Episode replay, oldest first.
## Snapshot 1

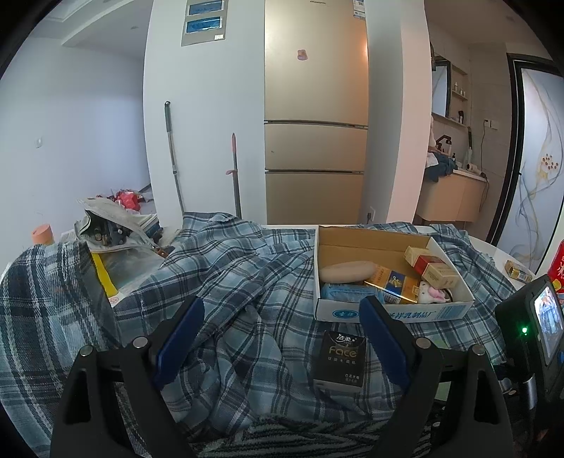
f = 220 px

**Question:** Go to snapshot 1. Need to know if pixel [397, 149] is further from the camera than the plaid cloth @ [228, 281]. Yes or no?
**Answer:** Yes

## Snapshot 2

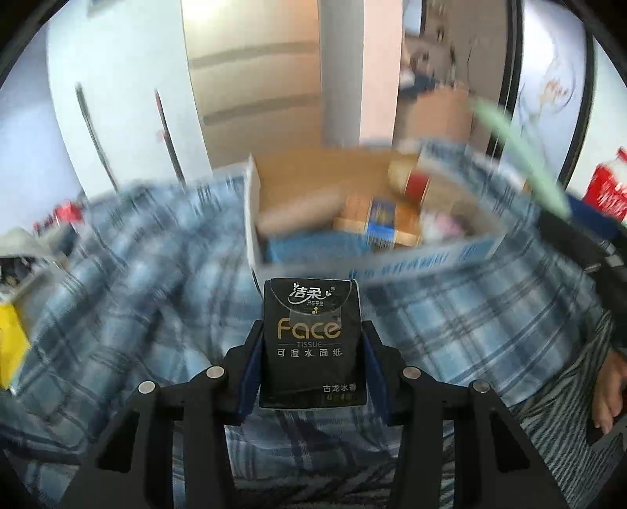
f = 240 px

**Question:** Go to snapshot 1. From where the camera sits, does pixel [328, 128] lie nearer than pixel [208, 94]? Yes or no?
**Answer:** Yes

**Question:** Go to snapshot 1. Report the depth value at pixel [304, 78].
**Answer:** 79.7 cm

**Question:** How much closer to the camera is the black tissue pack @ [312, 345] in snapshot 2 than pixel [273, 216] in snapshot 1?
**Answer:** 103.9 cm

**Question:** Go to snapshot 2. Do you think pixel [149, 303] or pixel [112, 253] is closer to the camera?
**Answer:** Pixel [149, 303]

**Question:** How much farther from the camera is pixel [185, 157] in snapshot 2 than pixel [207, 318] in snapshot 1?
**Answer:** 99.0 cm

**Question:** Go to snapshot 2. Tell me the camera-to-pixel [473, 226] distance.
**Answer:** 22.3 cm

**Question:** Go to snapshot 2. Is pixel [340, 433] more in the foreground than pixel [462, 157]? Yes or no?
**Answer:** Yes

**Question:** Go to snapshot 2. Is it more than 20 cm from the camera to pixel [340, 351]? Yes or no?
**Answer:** No

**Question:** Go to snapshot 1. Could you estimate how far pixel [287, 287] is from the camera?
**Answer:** 29.8 cm

